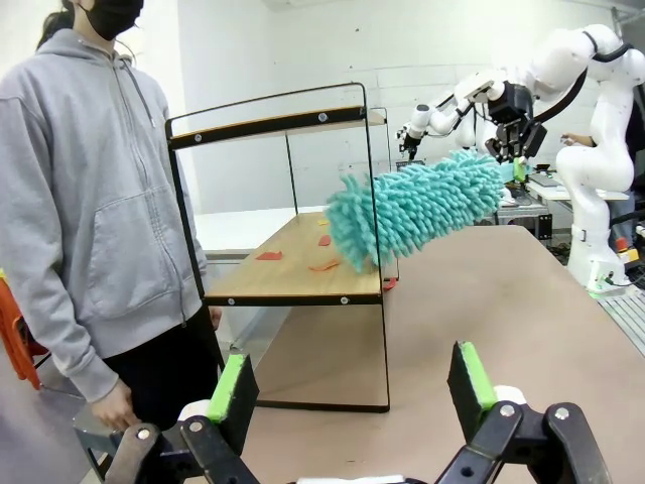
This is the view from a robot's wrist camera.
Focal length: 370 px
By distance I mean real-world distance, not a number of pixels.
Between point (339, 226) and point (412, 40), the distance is 126 inches.
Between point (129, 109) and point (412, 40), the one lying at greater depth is point (412, 40).
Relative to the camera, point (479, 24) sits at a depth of 107 inches.
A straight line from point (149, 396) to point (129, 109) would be 21 inches long.
